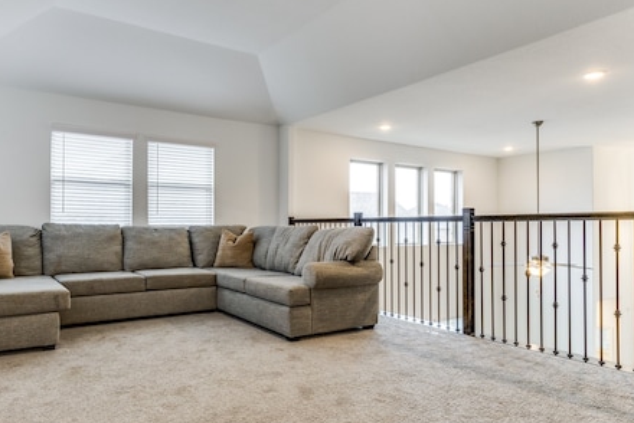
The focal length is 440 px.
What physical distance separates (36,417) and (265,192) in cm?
460

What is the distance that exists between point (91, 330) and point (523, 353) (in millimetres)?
3558

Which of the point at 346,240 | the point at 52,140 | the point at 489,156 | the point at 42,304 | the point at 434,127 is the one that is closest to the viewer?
the point at 42,304

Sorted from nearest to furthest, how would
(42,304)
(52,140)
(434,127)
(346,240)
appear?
1. (42,304)
2. (346,240)
3. (52,140)
4. (434,127)

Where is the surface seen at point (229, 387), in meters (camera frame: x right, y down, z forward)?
(-0.50, 1.01, 2.46)

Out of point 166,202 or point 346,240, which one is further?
point 166,202

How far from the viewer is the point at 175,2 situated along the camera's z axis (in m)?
3.81

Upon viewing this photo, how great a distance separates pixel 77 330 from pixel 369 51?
373cm

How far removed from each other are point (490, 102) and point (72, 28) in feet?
14.6

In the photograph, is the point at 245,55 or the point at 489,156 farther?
the point at 489,156

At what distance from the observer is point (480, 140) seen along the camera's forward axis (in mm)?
7413

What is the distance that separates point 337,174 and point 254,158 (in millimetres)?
1383

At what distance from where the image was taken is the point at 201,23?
4.20 metres

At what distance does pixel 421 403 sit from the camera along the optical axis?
7.49 feet

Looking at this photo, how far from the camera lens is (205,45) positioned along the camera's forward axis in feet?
15.3

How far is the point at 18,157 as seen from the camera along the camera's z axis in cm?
456

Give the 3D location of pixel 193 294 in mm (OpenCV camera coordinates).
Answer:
(-1297, 872, 4520)

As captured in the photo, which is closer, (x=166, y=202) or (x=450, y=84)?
(x=450, y=84)

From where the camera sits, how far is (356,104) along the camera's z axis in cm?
524

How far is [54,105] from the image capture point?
4799 millimetres

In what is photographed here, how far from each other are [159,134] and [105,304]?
238 centimetres

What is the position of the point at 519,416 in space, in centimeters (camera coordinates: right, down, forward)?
(97, 99, 215)

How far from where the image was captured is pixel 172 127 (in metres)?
5.61
